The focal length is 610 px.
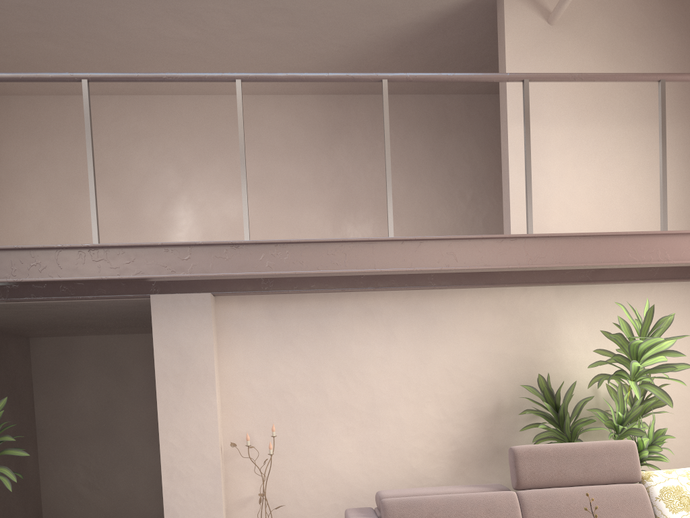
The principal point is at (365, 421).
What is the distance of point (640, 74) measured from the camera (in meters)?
3.78

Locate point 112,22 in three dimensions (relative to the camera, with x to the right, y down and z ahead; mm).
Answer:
(-1971, -3113, 4761)

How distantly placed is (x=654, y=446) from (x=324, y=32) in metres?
4.16

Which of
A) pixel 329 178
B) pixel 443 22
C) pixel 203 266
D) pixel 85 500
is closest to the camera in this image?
pixel 203 266

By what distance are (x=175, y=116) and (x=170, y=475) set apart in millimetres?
3833

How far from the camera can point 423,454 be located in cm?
451

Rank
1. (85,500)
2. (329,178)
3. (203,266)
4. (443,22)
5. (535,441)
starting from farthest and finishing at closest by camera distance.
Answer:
1. (85,500)
2. (329,178)
3. (443,22)
4. (535,441)
5. (203,266)

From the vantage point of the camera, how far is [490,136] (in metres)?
6.25

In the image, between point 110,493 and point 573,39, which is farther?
point 110,493

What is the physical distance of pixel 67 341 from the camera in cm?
655

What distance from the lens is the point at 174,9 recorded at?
4.63 metres

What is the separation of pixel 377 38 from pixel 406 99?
106 cm

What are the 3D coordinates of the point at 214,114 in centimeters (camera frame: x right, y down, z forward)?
(-148, -302, 600)

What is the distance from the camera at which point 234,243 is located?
3594mm

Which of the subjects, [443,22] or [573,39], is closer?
[573,39]

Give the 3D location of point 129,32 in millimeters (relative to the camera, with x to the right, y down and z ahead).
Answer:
(-1894, -3124, 4901)

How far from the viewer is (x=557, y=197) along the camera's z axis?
15.1 feet

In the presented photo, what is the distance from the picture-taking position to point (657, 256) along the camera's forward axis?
12.7ft

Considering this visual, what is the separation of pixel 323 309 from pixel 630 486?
7.71 ft

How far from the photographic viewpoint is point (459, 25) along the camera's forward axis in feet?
16.4

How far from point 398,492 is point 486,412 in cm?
121

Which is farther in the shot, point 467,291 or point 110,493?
point 110,493

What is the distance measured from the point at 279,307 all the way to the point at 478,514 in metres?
2.04
